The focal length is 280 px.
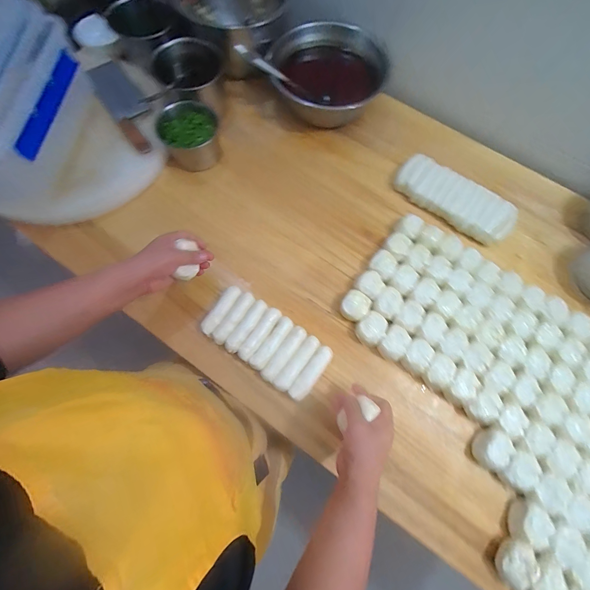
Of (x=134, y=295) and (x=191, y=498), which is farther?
(x=134, y=295)

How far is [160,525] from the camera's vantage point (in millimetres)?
214

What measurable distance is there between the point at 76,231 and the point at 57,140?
0.17 meters

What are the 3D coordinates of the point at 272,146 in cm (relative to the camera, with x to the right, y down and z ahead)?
(-5.2, -34.6, 65.5)

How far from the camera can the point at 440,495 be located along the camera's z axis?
0.46m

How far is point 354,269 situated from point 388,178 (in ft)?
0.79

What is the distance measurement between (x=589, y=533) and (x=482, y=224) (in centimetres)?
52.1

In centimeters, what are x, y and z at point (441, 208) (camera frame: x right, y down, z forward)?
(30.6, -18.1, 59.0)

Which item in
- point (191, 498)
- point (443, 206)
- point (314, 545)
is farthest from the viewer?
point (443, 206)

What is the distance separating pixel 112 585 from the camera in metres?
0.16

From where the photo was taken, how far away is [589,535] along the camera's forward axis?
0.42 m

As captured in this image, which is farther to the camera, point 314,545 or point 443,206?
point 443,206

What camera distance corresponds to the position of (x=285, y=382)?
493 millimetres

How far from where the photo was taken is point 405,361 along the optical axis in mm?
509

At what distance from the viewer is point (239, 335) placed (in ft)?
1.65

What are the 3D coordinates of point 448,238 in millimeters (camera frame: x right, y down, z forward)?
(307, -114, 565)

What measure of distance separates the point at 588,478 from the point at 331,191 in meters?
0.67

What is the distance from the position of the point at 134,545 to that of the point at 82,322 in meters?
0.31

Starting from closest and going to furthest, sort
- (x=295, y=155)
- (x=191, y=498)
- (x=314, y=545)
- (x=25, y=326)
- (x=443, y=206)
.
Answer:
(x=191, y=498) < (x=314, y=545) < (x=25, y=326) < (x=443, y=206) < (x=295, y=155)

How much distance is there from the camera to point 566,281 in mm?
583

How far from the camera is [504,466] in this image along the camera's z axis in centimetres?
45.4

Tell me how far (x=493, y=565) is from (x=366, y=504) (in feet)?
0.95
